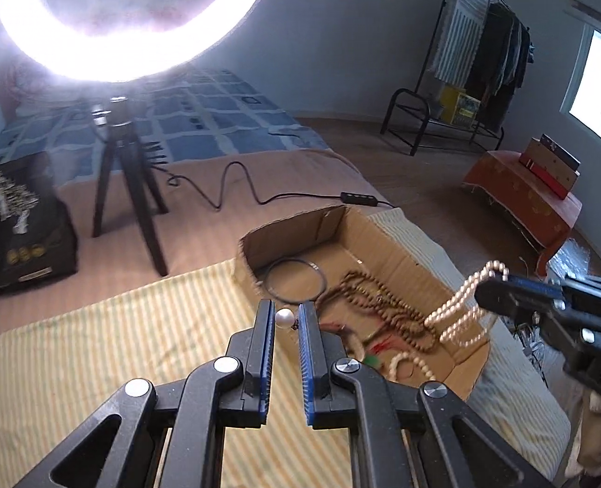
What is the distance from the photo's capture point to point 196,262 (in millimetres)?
333

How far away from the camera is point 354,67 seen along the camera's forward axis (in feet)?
5.515

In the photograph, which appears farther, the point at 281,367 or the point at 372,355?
the point at 372,355

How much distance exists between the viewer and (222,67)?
1.318 metres

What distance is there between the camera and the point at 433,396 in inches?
2.50

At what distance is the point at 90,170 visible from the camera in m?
0.429

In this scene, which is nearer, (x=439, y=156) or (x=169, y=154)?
(x=169, y=154)

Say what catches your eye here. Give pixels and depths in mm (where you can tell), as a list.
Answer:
- cardboard box [370, 228]: 354 mm
- brown bead necklace [380, 301]
- black ring bangle [295, 281]
- white pearl necklace [456, 302]
- black tripod [129, 175]: 253 mm

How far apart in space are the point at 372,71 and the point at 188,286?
2.043 metres

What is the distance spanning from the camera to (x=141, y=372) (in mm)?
216

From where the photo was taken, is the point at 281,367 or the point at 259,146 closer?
the point at 281,367

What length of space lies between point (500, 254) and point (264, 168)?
46.67 inches

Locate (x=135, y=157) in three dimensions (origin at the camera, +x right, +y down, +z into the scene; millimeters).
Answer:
(-169, -89, 251)

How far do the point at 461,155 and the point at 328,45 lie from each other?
56.37 inches

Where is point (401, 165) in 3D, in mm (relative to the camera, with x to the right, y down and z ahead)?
(591, -450, 1552)

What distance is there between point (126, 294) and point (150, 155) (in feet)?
1.178

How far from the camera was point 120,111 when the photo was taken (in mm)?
216

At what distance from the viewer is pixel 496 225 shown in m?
1.324
